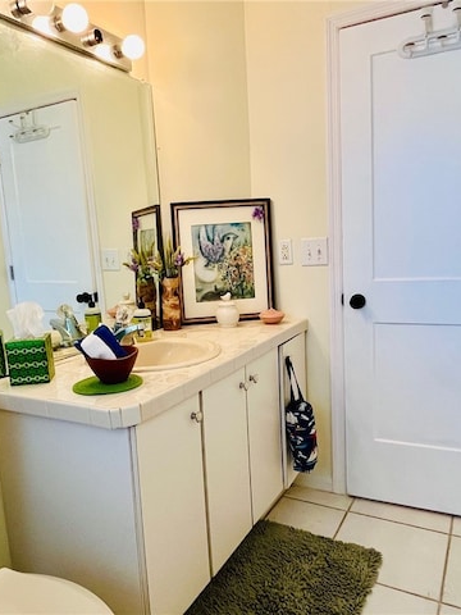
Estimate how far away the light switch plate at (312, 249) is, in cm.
224.6
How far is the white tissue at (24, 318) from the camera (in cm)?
152.3
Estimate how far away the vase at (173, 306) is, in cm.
224.2
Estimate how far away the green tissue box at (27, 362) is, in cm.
147.9
